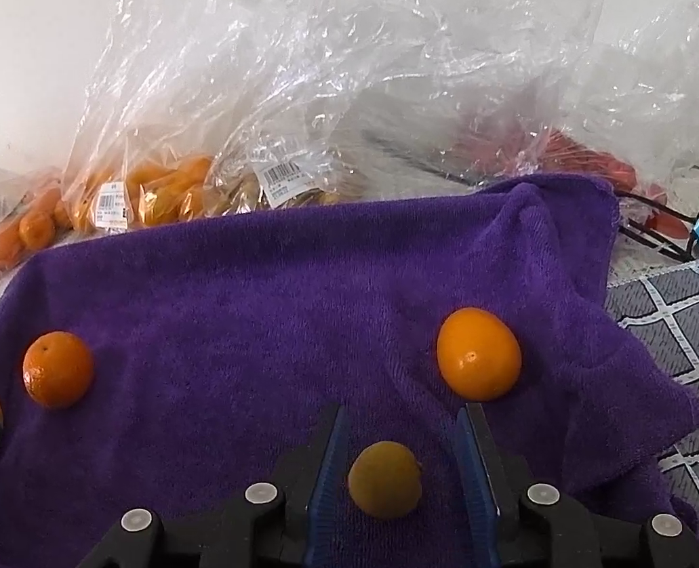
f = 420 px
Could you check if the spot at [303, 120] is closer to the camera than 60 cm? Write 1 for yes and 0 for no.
1

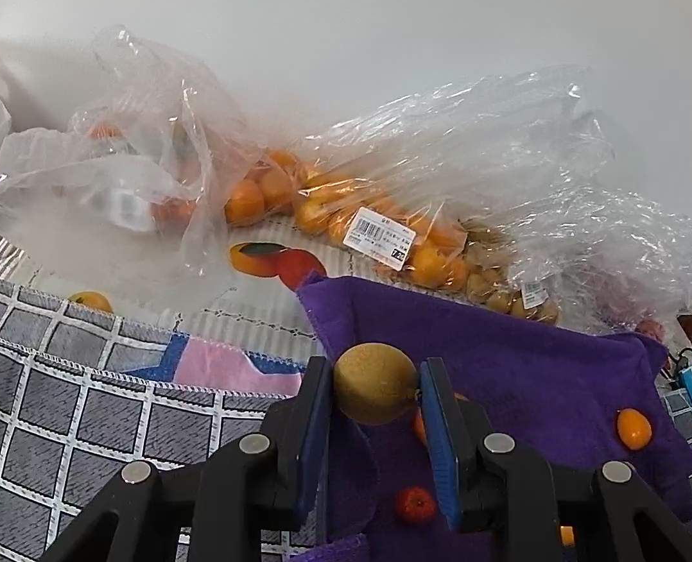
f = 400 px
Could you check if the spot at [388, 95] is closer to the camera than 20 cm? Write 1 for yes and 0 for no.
0

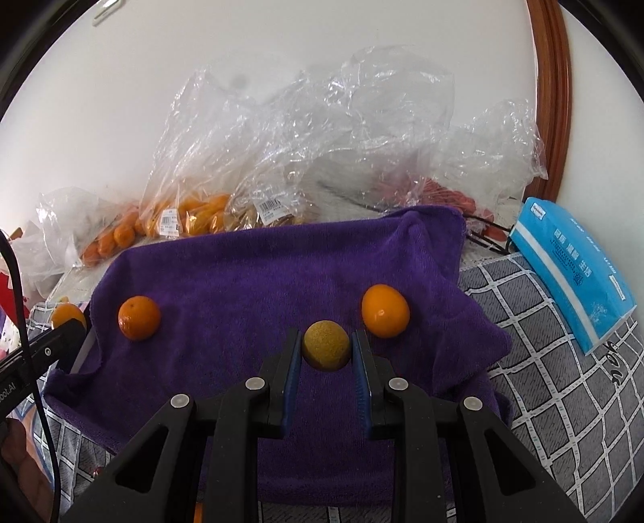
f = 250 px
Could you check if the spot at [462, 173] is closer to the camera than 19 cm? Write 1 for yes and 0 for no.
0

